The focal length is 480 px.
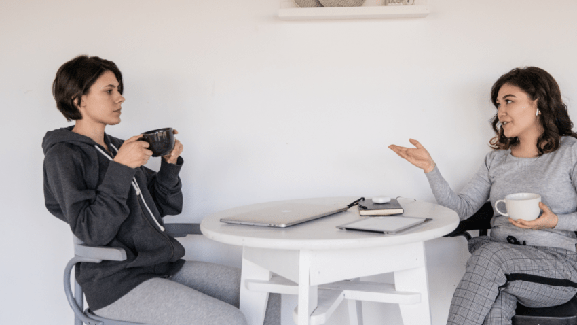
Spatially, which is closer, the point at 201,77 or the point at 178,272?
the point at 178,272

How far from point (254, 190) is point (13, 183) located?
107cm

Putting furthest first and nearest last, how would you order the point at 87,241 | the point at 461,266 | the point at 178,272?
1. the point at 461,266
2. the point at 178,272
3. the point at 87,241

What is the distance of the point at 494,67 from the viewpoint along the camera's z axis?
1986 mm

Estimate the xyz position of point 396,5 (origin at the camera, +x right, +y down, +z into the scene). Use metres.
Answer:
(0.43, -0.63, 1.90)

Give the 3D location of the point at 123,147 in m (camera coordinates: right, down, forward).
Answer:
(-0.50, -0.04, 1.46)

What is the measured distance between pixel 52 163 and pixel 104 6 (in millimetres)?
929

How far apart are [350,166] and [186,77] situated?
0.81m

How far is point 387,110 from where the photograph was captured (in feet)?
6.65

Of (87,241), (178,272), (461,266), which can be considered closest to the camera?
(87,241)

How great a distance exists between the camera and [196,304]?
1.42 m

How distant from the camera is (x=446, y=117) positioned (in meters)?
2.01

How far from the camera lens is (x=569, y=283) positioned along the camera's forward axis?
4.59ft

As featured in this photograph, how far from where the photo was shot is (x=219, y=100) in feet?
6.83

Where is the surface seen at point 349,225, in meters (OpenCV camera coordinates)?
(0.16, 0.16, 1.24)

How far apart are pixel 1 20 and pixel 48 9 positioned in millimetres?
213

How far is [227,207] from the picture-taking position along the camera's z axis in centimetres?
211

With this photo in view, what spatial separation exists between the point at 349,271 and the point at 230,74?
1149 millimetres

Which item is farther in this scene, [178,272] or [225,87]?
[225,87]

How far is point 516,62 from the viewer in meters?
1.98

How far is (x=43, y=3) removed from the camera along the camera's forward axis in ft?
6.99

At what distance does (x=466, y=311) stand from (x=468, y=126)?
93cm

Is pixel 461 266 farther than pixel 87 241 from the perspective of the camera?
Yes
